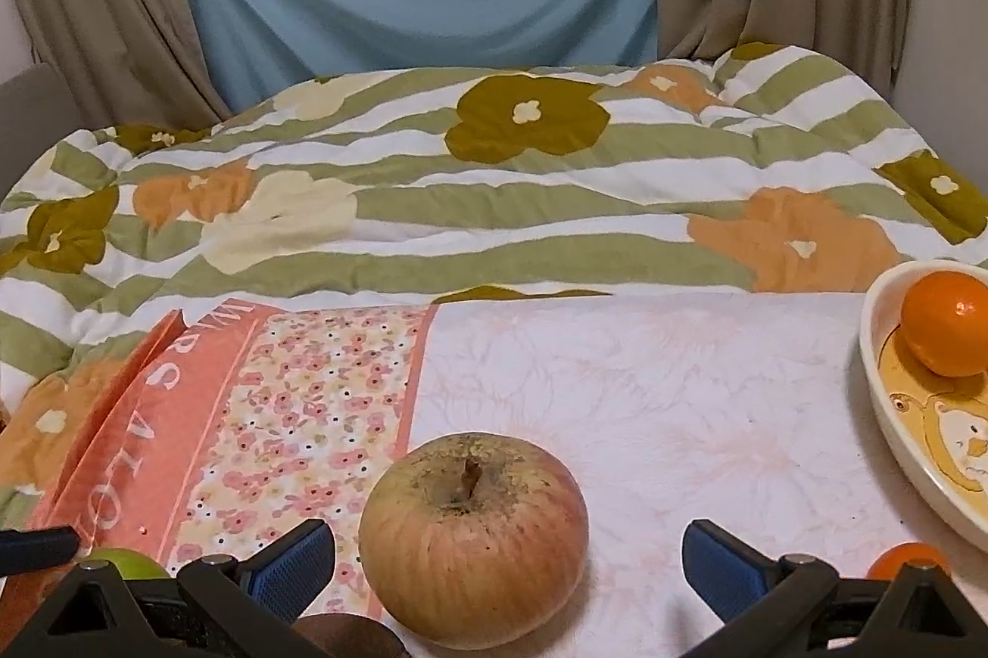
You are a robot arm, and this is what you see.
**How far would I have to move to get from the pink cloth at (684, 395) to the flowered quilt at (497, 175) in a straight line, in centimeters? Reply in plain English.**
Straight-line distance, the pink cloth at (684, 395) to the flowered quilt at (497, 175): 58 cm.

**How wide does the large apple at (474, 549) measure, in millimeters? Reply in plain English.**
The real width of the large apple at (474, 549) is roughly 70 mm.

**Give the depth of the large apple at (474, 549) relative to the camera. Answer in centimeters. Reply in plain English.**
The z-distance from the camera to the large apple at (474, 549) is 15 cm.

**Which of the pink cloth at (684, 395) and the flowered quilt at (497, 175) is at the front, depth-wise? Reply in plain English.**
Checking the pink cloth at (684, 395) against the flowered quilt at (497, 175), the one with less depth is the pink cloth.

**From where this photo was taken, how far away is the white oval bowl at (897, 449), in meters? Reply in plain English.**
The white oval bowl at (897, 449) appears at a camera distance of 0.19 m.

